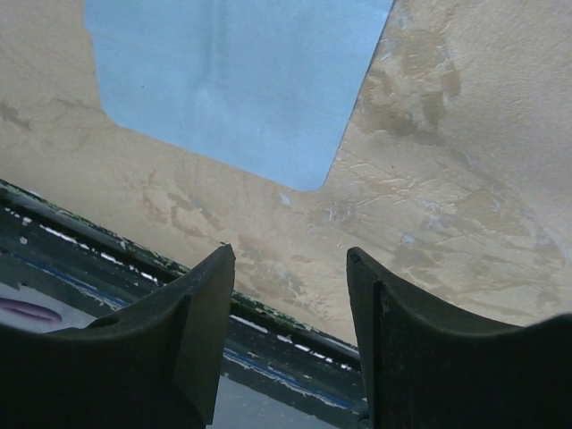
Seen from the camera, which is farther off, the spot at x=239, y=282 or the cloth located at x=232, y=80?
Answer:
the spot at x=239, y=282
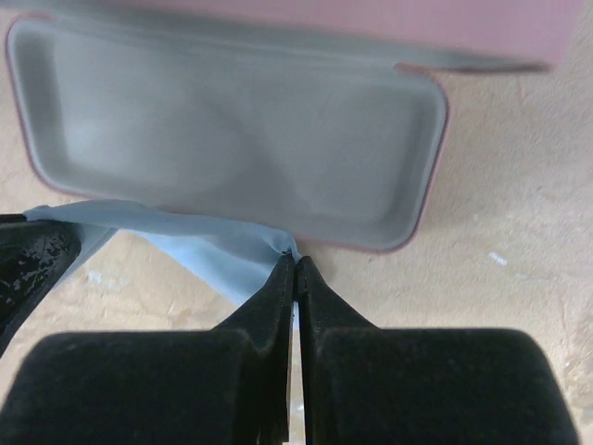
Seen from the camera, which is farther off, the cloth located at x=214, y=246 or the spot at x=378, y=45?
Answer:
the cloth located at x=214, y=246
